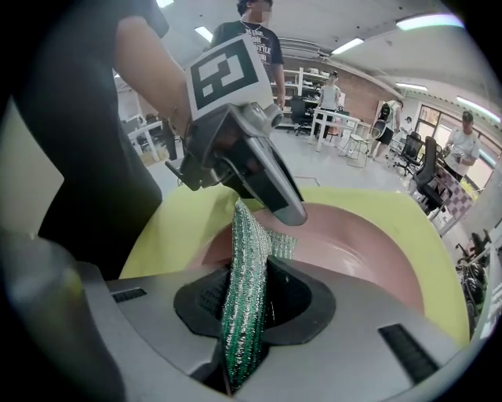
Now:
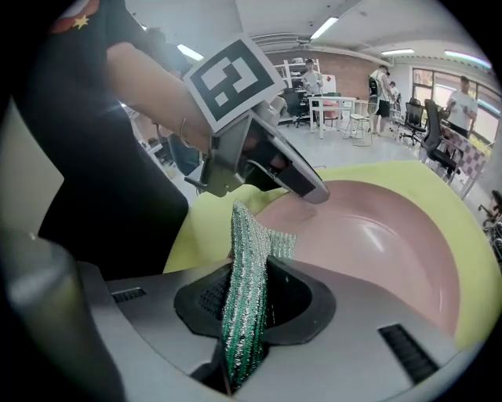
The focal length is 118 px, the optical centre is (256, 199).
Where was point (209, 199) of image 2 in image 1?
[183, 192]
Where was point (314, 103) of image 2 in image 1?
[318, 115]
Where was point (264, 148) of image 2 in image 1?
moved
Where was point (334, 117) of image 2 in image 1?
[335, 133]
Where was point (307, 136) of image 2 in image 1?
[304, 146]
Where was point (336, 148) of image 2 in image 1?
[330, 164]
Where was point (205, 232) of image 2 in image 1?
[172, 232]
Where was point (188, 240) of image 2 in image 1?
[154, 236]
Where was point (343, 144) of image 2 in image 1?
[337, 161]
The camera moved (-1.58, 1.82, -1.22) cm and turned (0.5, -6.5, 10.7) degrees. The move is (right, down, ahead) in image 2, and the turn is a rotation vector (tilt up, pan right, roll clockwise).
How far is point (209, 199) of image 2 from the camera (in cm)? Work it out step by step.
Match in image 1: (183, 192)
Lens distortion: too large to triangulate
Depth by eye ≈ 22.9 cm
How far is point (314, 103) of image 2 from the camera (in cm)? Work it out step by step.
Match in image 1: (318, 115)
Lens distortion: too large to triangulate
Depth by eye ≈ 200.6 cm
